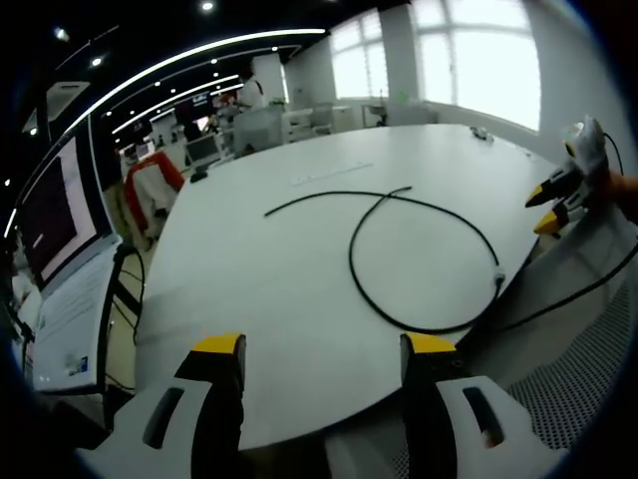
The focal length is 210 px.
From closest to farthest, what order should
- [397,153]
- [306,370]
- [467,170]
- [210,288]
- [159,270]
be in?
[306,370] < [210,288] < [159,270] < [467,170] < [397,153]

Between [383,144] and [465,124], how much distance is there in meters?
1.815

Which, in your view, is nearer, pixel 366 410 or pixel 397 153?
pixel 366 410

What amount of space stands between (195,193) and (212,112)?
99.90 inches

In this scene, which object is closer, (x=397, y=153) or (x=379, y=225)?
(x=379, y=225)

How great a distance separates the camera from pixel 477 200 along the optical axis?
1.477ft

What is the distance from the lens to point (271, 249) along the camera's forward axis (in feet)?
1.302

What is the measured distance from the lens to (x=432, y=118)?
2.064m

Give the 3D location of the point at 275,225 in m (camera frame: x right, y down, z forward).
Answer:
(-0.103, -0.036, 0.461)

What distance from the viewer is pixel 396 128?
122.0 centimetres

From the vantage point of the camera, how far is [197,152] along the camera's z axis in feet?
6.852

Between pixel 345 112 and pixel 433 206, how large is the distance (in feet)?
10.588

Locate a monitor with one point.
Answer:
[59,214]

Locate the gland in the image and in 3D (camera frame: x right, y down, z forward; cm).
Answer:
(497, 280), at (29.3, 6.6, 25.6)

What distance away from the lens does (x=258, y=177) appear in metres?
0.728

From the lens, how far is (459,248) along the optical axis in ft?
1.087

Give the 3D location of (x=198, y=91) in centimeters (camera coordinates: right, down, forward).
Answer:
(-315.9, -384.7, 369.5)

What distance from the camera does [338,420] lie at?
164 mm

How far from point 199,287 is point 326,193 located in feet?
1.248
